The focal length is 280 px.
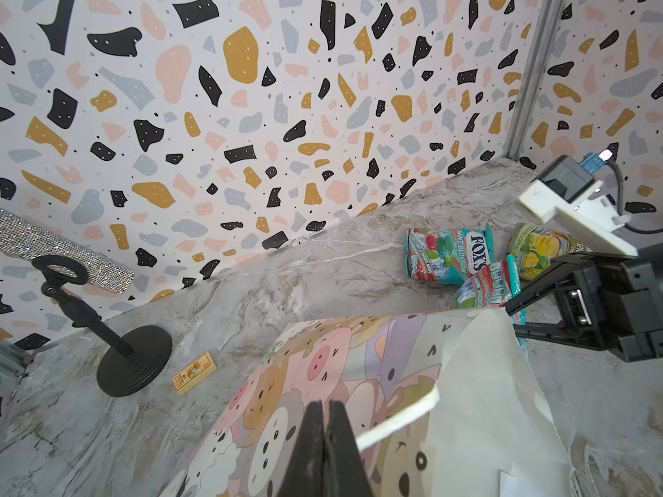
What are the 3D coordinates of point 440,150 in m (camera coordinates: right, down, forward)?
(0.264, -0.220, 0.687)

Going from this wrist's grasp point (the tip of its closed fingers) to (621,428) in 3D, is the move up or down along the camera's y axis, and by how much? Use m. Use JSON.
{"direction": "down", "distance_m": 0.131}

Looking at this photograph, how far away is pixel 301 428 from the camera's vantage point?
79mm

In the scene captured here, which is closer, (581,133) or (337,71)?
(337,71)

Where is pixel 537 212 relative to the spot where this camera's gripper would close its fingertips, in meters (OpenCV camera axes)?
(0.174, -0.083, 0.143)

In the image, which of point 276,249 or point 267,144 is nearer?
point 267,144

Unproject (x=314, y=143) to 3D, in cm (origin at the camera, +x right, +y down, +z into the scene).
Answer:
(-3.3, -19.1, 55.3)

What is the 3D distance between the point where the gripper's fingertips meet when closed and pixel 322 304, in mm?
396

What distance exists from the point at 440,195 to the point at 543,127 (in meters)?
0.302

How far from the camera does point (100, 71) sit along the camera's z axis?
379mm

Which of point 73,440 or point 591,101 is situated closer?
point 73,440

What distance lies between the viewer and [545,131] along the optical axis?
0.686m

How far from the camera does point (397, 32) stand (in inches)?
20.04

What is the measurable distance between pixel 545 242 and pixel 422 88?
361 millimetres

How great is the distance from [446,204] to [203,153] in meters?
0.508

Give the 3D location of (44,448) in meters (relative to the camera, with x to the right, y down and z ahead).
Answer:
(-0.411, 0.267, 0.378)

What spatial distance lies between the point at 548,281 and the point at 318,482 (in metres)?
0.257

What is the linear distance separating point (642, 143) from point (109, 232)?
991 millimetres

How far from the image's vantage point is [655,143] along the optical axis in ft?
1.719

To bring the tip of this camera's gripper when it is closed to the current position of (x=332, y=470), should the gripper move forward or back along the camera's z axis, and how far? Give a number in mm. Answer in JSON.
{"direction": "back", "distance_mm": 27}

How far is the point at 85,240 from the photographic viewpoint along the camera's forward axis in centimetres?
47.2

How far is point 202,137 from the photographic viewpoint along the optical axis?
0.468 meters

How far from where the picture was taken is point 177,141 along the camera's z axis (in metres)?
0.456

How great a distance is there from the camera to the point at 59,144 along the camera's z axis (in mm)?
397

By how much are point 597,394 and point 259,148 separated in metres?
0.592

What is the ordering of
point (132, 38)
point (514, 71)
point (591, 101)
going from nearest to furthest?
point (132, 38) → point (591, 101) → point (514, 71)

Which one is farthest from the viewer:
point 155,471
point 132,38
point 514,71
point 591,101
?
point 514,71
